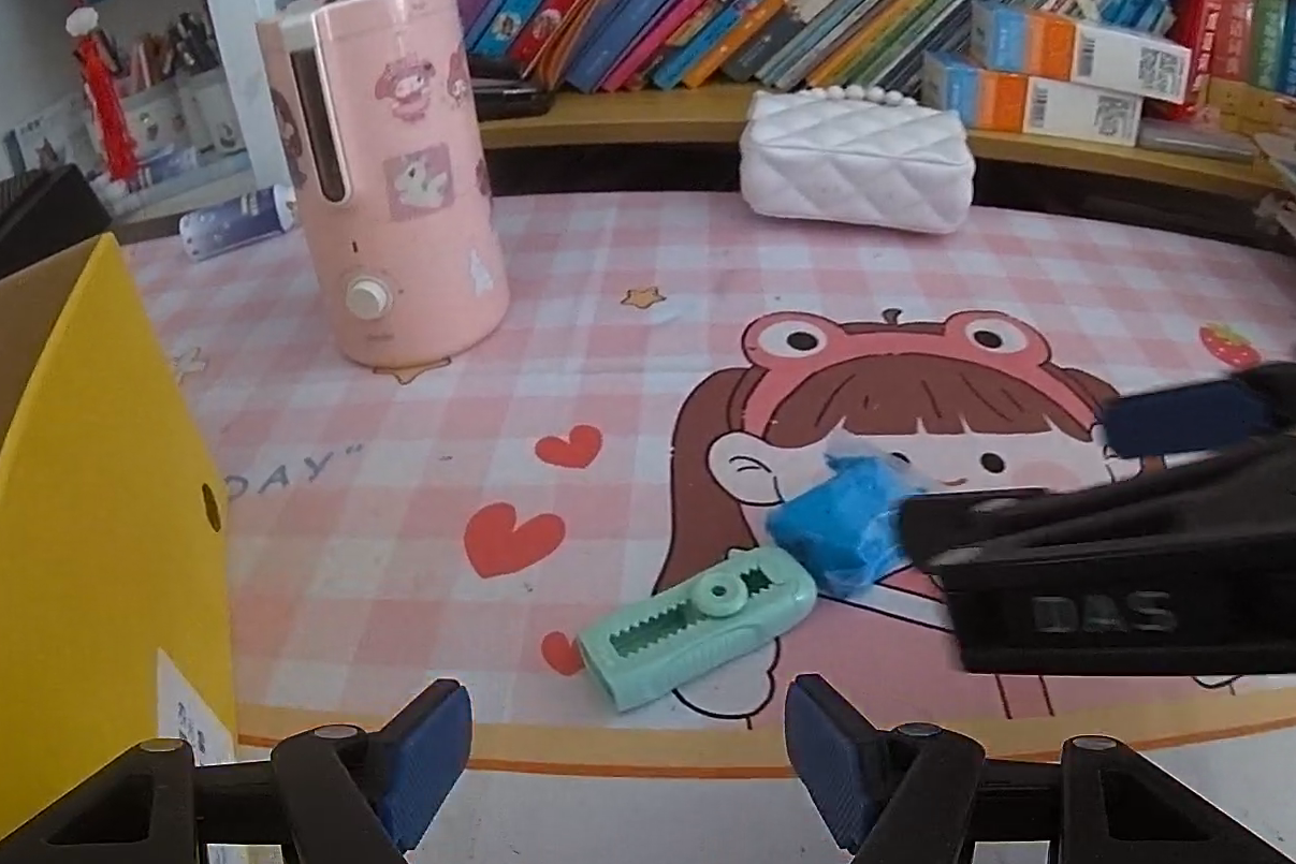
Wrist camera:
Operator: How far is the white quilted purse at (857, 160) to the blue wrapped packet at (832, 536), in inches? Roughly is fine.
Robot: 9 inches
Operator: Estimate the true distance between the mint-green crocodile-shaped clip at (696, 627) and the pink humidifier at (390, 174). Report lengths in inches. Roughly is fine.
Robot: 8 inches
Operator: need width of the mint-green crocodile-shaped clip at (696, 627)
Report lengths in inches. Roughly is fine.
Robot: 1 inch
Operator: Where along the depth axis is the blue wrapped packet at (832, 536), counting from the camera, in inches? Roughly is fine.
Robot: 9 inches
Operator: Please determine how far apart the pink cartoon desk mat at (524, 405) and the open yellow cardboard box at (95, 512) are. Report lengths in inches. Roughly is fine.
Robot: 7 inches
